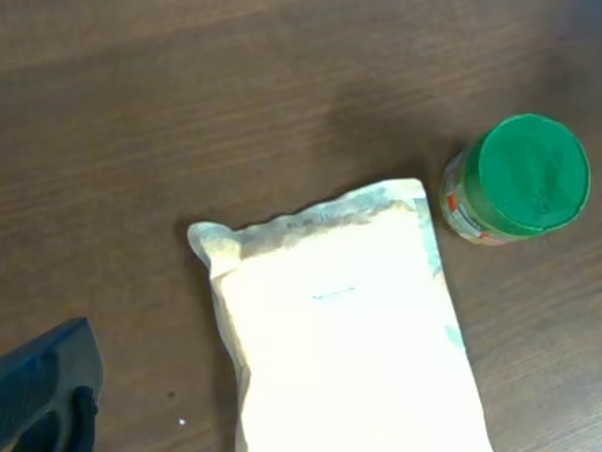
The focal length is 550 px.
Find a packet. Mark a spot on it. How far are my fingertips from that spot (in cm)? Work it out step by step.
Where the fingertips would meet: at (369, 346), depth ~ 9.5 cm
Packet: at (333, 305), depth ~ 32.5 cm
Forward = object depth - fingertip depth = 32.5 - 9.5 = 23.0 cm
Right of the fingertips ~ -2.3 cm
Down from the fingertips ~ 5.7 cm
Distance = sqrt(forward**2 + right**2 + down**2) = sqrt(23.0**2 + (-2.3)**2 + 5.7**2) = 23.8 cm
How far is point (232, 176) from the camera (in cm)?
35.8
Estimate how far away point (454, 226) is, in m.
0.354
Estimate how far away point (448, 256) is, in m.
0.366
